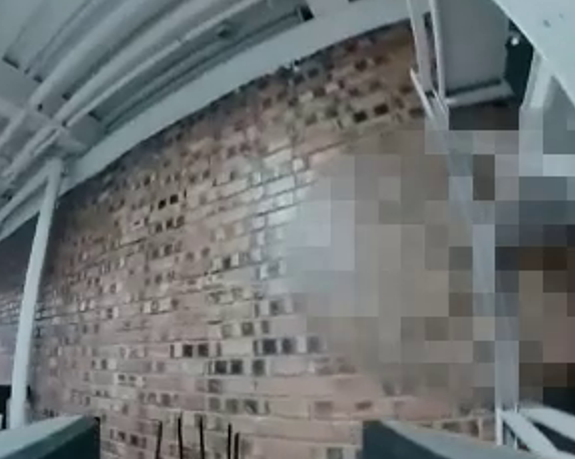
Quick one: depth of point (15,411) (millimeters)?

1030 millimeters

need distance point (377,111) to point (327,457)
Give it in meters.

1.073 meters

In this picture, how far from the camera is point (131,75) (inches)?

54.1 inches

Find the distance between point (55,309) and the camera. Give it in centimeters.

142.5 centimeters

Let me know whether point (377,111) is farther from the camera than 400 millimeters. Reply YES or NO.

YES

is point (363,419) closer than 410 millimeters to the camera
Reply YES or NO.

NO

